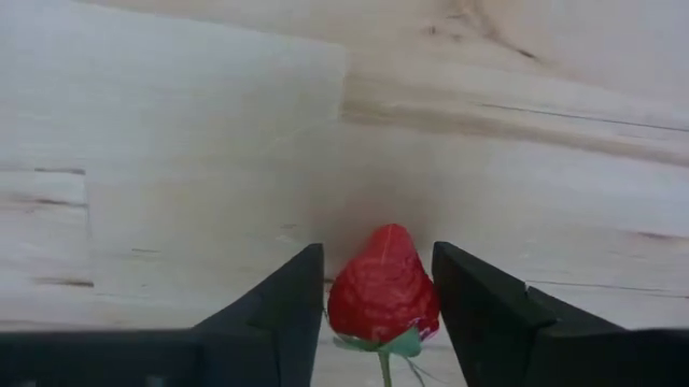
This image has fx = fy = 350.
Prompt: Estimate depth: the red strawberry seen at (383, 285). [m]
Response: 0.092 meters, roughly.

